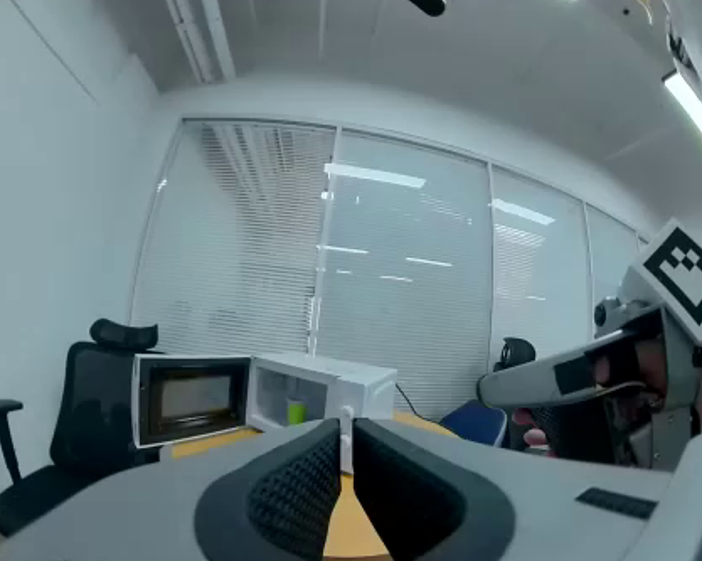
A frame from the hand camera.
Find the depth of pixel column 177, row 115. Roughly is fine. That's 1.6 metres.
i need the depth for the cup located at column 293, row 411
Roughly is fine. Around 0.8 metres.
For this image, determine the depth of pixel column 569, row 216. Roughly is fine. I'd estimate 1.8 metres.
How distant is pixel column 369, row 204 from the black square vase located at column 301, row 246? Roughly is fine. I don't see a black square vase.
